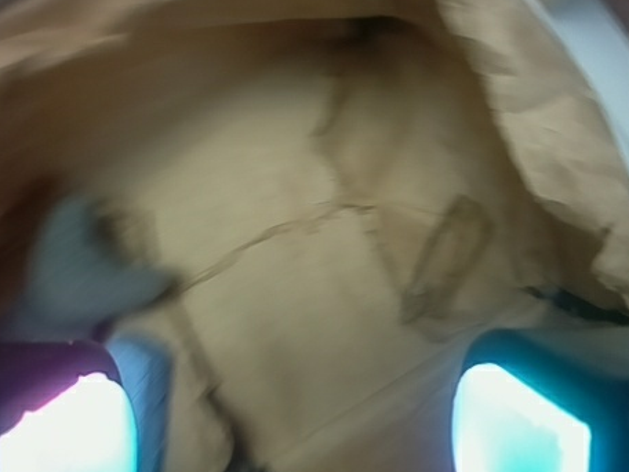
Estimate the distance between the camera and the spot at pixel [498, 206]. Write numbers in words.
twenty-two centimetres

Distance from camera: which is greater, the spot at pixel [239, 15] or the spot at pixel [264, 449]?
the spot at pixel [264, 449]

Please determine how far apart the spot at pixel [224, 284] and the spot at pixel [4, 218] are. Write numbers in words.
eleven centimetres

